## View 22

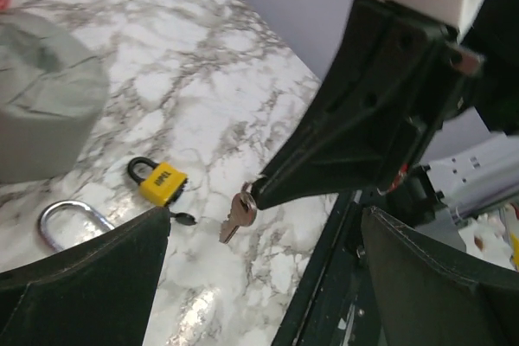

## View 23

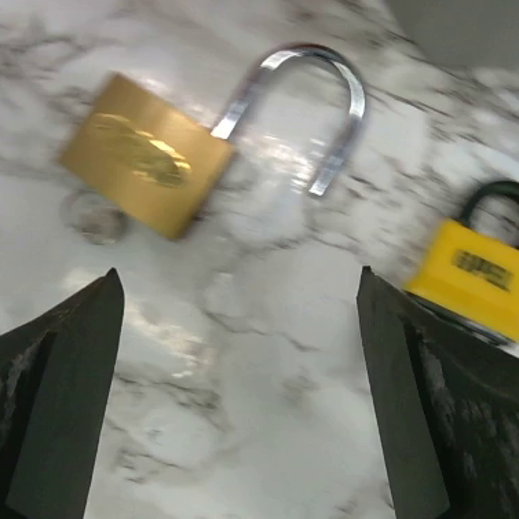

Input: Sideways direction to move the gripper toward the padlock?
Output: Right.
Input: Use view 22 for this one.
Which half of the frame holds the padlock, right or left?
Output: Left.
